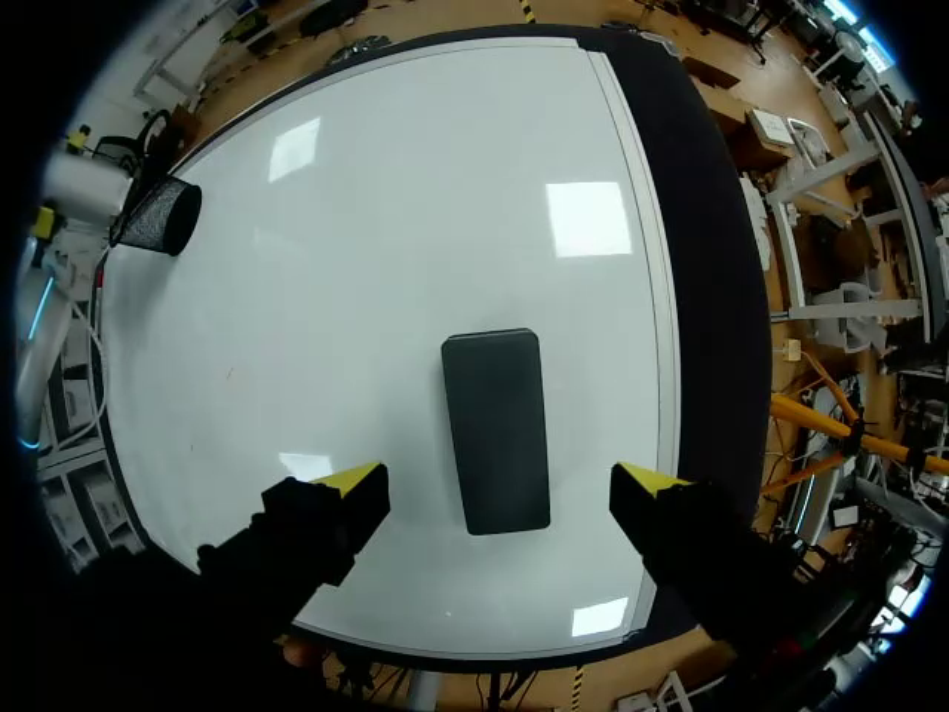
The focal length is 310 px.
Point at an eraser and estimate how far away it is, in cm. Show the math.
Position in the image: (497, 430)
Edge pixels: (451, 436), (544, 428)
Span in pixels = sqrt((544 - 451)**2 + (436 - 428)**2) = 93 px
Real span ~ 4.6 cm
Distance from the camera = focal length * real span / span in pixels = 310 * 4.6 / 93 = 15.3 cm
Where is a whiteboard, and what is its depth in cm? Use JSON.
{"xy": [417, 223], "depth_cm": 18.1}
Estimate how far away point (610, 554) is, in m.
0.191
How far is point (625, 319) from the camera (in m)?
0.180
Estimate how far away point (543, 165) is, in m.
0.175
